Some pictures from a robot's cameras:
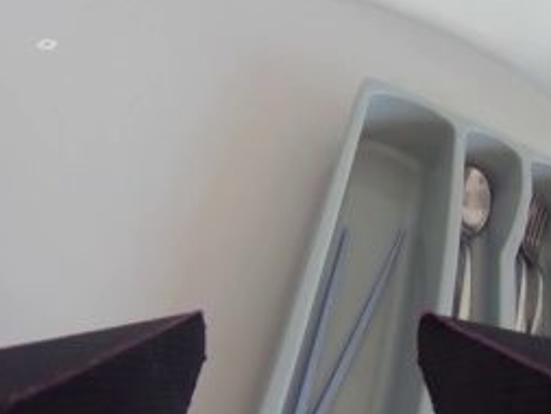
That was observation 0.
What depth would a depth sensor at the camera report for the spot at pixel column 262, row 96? Somewhere near 434 mm.
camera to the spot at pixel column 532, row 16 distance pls The spot at pixel column 532, row 16 sits about 555 mm away.
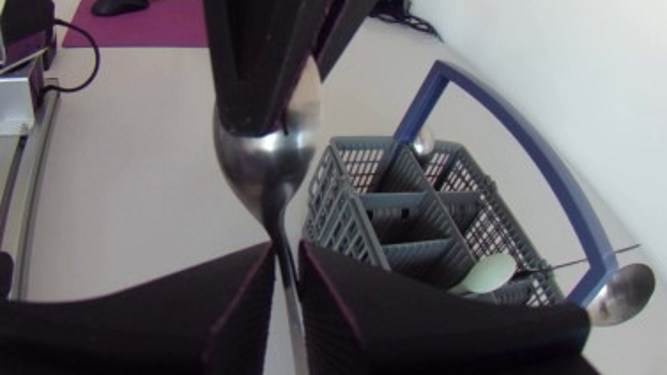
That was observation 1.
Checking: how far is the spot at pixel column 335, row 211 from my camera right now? It's 320 mm away.
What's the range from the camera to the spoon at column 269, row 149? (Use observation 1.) Around 78 mm.
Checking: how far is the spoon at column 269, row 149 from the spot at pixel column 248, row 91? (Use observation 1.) Close to 12 mm.
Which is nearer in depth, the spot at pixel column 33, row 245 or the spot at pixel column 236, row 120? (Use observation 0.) That's the spot at pixel column 33, row 245.
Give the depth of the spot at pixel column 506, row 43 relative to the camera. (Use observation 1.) The camera is 848 mm from the spot at pixel column 506, row 43.
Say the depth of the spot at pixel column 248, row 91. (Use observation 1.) Approximately 73 mm.
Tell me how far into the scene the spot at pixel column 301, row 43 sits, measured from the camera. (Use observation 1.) Estimated at 71 mm.
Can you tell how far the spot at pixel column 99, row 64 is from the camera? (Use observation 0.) Somewhere near 415 mm.
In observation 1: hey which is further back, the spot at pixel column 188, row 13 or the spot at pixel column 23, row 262 I think the spot at pixel column 188, row 13.
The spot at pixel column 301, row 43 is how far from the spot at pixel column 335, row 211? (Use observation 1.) 253 mm or so.
